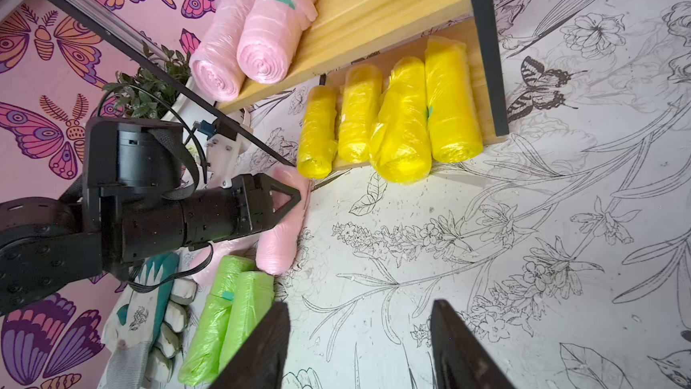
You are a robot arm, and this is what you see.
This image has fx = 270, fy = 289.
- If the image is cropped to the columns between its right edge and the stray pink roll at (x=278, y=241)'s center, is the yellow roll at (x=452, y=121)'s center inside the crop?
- yes
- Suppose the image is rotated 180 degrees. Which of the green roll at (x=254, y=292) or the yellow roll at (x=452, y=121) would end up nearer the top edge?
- the green roll
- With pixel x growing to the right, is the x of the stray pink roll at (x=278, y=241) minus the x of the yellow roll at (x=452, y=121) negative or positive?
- negative
